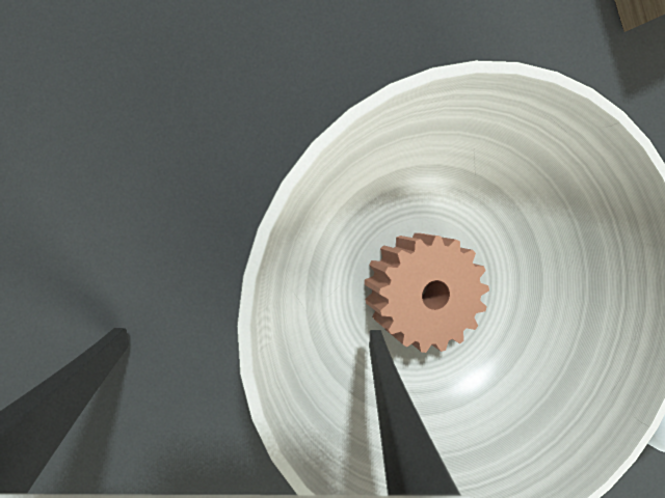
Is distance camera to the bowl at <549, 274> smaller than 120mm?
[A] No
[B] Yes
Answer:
[A]
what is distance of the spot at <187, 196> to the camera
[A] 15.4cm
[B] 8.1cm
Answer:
[A]
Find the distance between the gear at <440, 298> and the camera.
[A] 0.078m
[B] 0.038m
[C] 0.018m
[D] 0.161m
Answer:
[D]
